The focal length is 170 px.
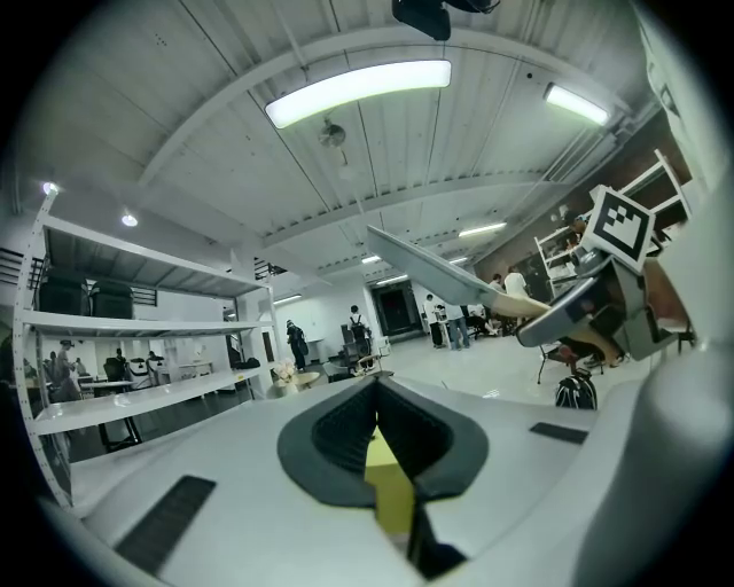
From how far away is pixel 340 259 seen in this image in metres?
4.142

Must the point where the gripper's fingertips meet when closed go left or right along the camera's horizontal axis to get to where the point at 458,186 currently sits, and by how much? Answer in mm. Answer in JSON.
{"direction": "right", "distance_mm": 1262}

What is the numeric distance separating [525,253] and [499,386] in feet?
11.863

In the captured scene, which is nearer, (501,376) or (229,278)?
(229,278)

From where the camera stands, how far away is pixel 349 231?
300.7 centimetres

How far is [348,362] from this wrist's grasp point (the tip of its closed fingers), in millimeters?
5008

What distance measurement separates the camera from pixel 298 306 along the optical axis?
4.810 m

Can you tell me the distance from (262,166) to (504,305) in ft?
6.934

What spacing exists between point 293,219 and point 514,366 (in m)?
3.954

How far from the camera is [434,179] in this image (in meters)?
2.084

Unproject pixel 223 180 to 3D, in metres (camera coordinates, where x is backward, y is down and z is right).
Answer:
(-1.275, -1.161, -1.501)

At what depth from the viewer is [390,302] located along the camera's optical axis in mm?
4949

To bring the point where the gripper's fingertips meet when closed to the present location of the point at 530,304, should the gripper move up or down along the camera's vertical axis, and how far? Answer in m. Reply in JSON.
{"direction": "up", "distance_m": 0.040}

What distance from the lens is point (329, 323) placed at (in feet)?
15.234

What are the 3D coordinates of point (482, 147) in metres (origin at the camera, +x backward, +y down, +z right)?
(-1.535, -1.815, 1.406)

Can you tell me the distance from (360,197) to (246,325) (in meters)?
2.072

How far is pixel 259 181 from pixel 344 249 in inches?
90.78

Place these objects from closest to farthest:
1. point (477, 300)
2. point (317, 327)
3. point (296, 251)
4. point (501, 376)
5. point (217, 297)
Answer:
point (477, 300) → point (217, 297) → point (501, 376) → point (296, 251) → point (317, 327)

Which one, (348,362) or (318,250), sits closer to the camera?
(318,250)

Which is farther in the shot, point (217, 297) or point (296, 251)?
point (296, 251)

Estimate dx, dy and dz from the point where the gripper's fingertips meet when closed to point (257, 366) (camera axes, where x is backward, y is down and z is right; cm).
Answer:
(-124.1, 61.7, -102.4)

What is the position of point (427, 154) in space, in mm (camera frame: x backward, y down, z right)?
(-1642, -1621, 677)

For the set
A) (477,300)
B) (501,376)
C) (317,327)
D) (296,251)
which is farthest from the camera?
(317,327)

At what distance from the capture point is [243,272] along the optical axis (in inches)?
77.39

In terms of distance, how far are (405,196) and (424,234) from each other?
5.902 ft

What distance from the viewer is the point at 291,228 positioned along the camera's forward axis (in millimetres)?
2411

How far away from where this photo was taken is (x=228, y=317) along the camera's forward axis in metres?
3.593
